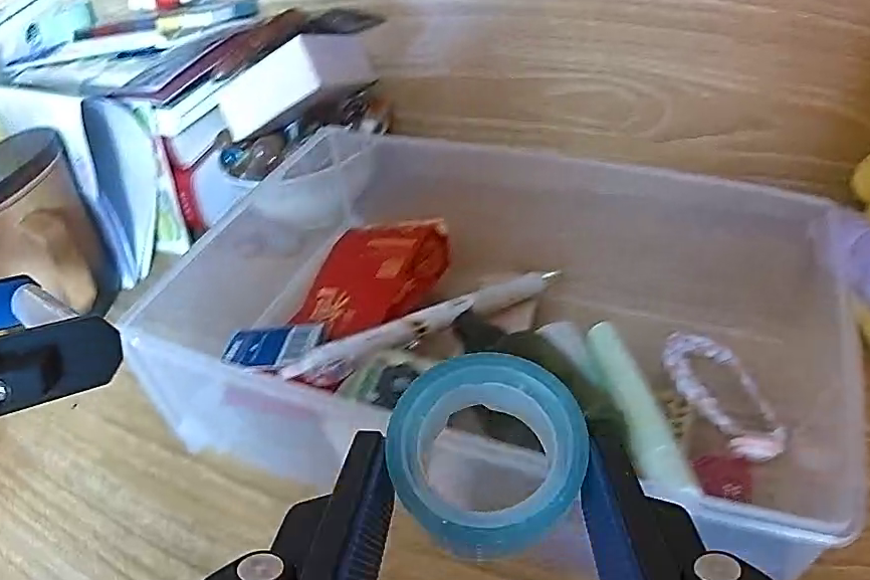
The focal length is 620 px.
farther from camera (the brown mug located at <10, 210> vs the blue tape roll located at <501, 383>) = the brown mug
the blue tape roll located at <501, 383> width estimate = 3.7 cm
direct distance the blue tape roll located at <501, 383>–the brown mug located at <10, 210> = 29.1 cm
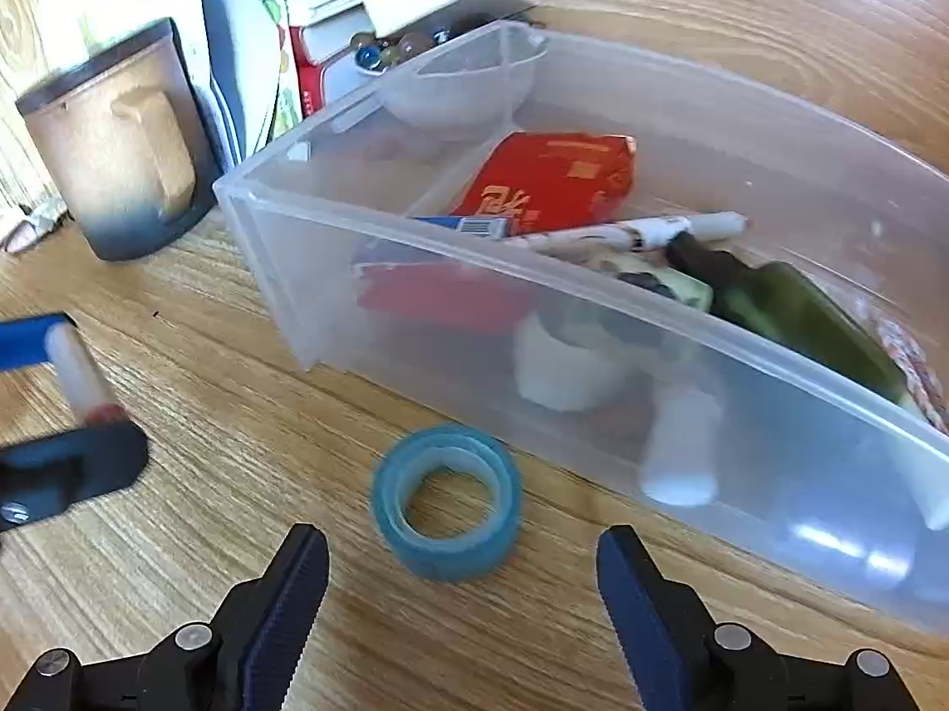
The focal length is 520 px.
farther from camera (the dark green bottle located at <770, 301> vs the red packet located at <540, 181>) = the red packet
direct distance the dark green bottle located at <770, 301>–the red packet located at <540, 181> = 9.9 cm
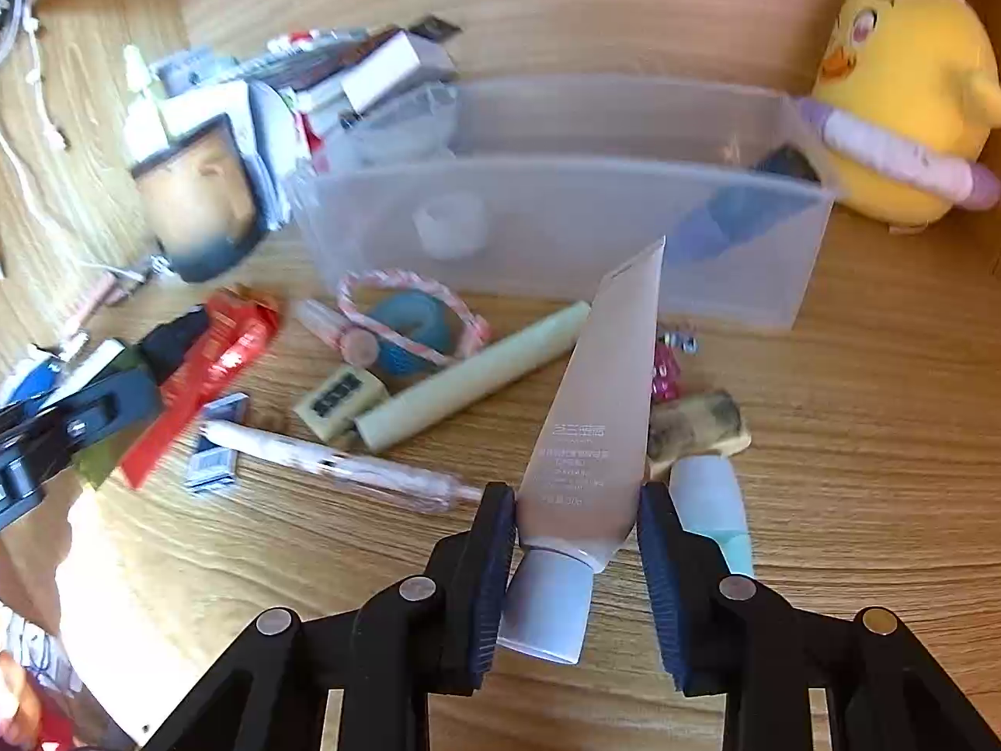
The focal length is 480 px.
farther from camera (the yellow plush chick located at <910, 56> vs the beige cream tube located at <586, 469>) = the yellow plush chick
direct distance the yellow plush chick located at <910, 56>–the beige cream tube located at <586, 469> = 27.5 cm
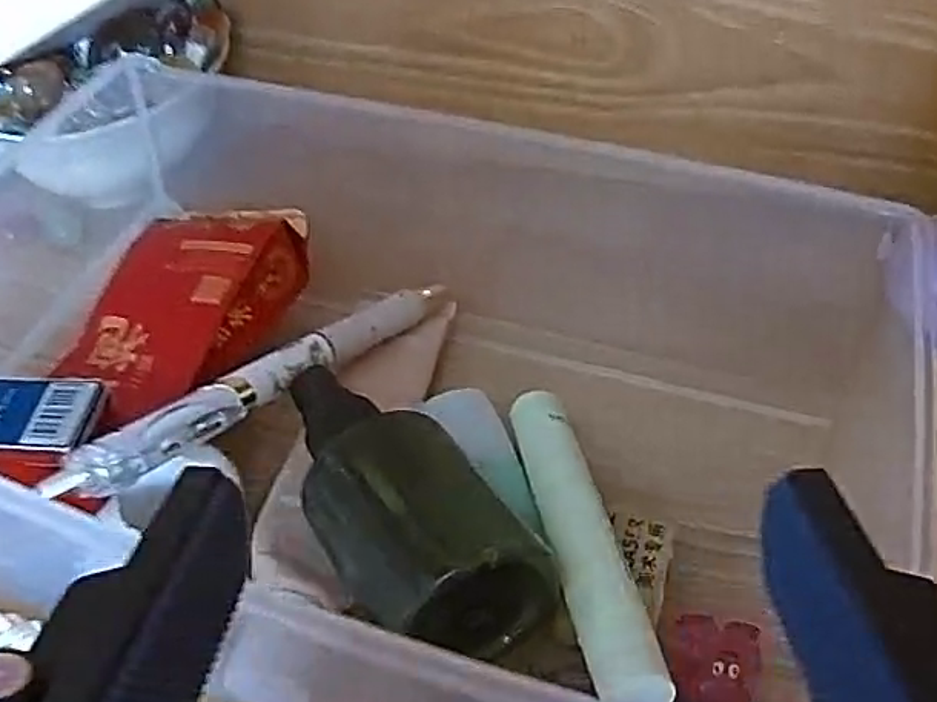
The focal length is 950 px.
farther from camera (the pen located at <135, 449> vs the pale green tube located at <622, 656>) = the pen
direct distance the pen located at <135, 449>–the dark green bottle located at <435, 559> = 8.3 cm
